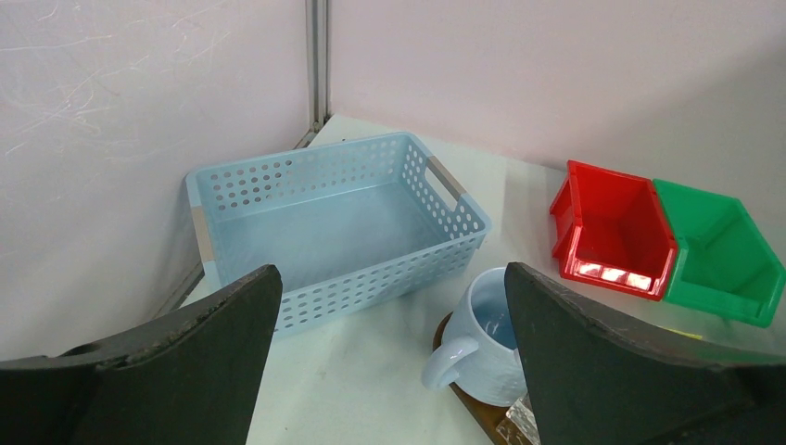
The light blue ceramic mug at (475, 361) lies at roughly 33.0 cm from the camera.
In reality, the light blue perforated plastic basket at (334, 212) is 29.9 cm wide.
